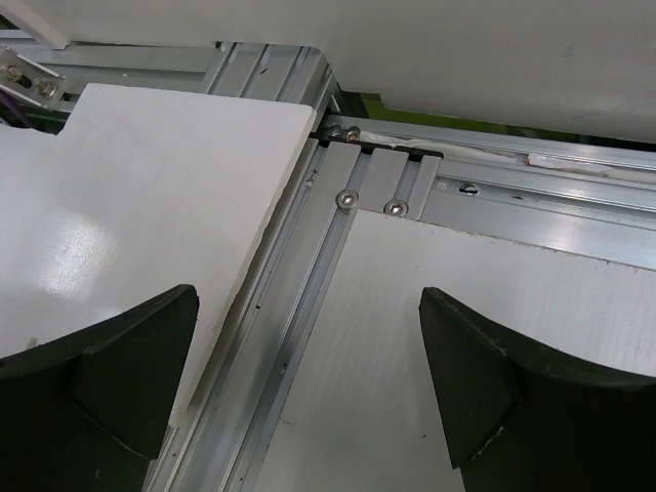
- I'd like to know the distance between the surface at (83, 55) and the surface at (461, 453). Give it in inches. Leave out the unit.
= 16.9
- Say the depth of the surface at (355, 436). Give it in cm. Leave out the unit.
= 16.9
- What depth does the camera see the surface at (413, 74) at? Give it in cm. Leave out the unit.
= 24.0
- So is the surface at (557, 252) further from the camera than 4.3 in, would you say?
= Yes
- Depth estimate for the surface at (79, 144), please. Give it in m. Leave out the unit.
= 0.310
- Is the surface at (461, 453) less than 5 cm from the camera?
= No
